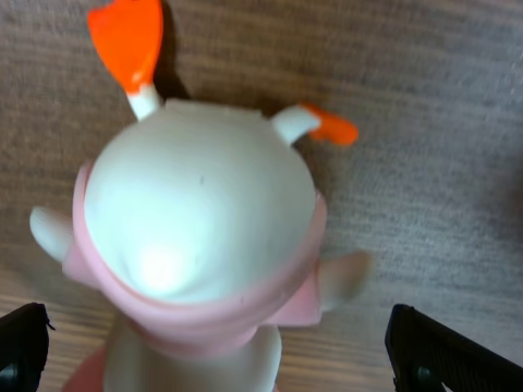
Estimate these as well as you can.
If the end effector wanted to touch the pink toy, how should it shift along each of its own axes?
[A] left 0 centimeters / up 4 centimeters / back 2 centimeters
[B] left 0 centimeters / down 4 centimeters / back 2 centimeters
A
